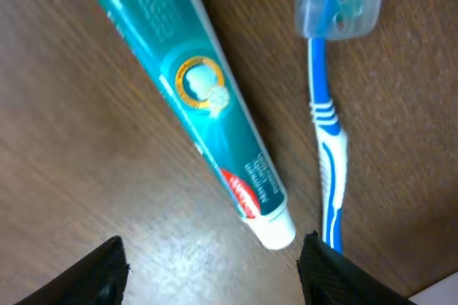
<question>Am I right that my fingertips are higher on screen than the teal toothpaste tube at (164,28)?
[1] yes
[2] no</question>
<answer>2</answer>
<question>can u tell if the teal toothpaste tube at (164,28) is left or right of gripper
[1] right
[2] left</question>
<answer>2</answer>
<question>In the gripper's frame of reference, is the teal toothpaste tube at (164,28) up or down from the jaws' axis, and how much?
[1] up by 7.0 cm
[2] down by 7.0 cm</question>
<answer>1</answer>
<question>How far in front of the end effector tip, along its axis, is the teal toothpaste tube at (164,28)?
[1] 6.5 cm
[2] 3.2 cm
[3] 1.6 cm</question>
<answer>3</answer>
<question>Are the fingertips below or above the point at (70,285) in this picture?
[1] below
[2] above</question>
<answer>2</answer>
